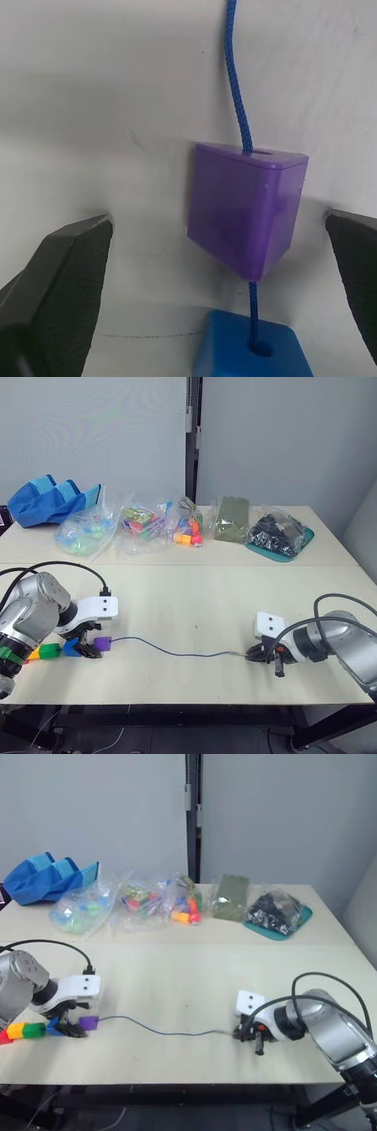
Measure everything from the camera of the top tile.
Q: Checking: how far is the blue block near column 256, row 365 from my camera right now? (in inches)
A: Approx. 3.5in.
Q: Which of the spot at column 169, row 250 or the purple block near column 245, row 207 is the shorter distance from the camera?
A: The purple block near column 245, row 207.
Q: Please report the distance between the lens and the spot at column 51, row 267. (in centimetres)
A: Approx. 6.6cm.
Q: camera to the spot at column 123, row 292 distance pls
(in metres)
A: Approx. 0.111m.
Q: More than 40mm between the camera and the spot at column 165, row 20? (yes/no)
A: Yes.
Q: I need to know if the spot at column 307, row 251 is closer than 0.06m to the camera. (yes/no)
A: No.
